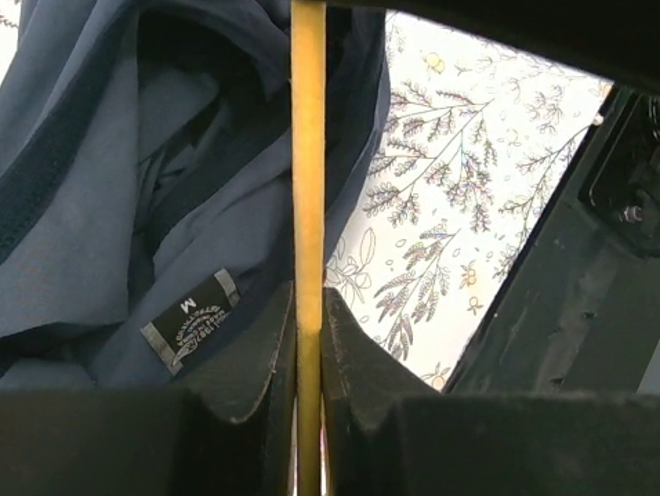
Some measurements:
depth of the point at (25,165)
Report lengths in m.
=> 0.15
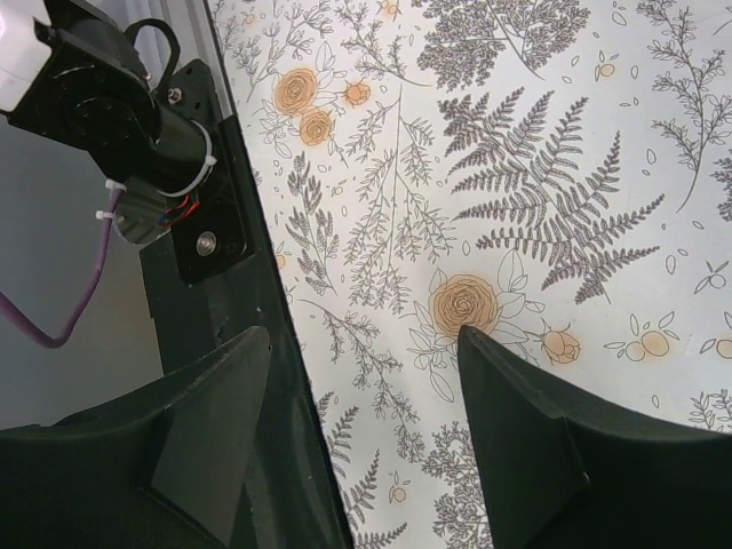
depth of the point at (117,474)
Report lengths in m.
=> 0.06
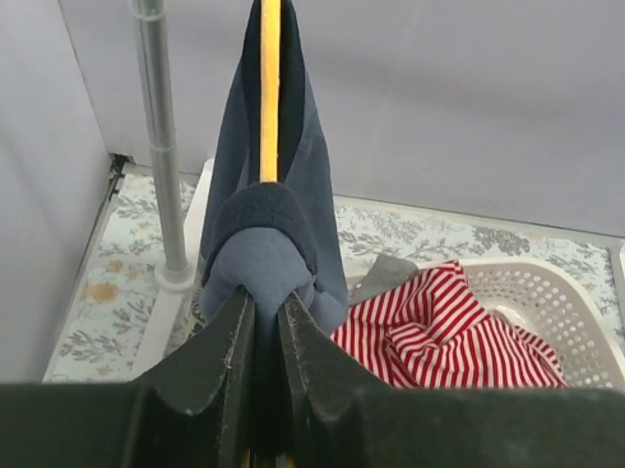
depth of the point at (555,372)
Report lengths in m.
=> 0.52
